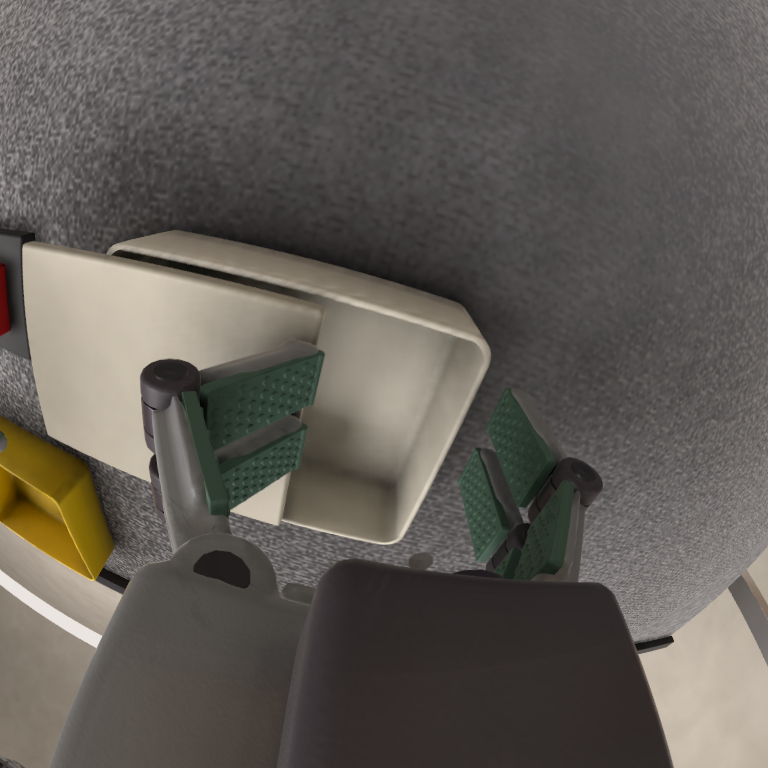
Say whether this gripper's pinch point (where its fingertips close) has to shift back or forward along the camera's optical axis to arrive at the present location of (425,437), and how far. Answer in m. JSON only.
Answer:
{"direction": "forward", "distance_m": 0.047}

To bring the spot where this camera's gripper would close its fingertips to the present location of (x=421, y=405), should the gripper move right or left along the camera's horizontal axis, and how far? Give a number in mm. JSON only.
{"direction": "right", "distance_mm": 21}

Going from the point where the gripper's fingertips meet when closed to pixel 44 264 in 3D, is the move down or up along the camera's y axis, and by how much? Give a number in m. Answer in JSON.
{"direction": "up", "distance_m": 0.067}

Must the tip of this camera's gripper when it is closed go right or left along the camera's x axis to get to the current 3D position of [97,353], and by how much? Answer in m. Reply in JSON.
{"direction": "left", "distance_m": 0.121}

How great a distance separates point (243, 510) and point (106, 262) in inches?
4.92

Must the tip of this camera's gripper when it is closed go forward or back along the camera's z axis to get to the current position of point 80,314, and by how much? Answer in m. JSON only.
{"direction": "back", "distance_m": 0.020}

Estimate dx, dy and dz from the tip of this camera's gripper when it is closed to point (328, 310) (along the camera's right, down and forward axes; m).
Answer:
(-0.026, -0.051, 0.037)

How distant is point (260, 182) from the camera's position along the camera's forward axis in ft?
0.48

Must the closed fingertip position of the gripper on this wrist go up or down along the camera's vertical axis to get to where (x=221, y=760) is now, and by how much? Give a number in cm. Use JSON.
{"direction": "down", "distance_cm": 2.2}

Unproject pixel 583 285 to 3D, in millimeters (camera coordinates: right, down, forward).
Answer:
(101, -50, 164)

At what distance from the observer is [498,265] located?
0.531 feet

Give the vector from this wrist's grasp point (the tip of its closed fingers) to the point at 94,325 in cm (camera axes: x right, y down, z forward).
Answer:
(-11.8, -4.0, -1.7)

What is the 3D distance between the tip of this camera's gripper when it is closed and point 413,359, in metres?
0.06

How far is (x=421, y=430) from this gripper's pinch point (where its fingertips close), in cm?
6.3

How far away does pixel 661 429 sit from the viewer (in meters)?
0.20

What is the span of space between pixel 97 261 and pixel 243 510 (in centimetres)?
12.8

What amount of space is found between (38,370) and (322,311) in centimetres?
15.6

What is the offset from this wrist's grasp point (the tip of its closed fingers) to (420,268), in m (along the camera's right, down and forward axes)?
(0.018, -0.069, 0.029)

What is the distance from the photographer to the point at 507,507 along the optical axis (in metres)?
0.12

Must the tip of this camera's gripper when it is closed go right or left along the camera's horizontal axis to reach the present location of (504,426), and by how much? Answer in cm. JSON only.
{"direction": "right", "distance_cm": 4.5}
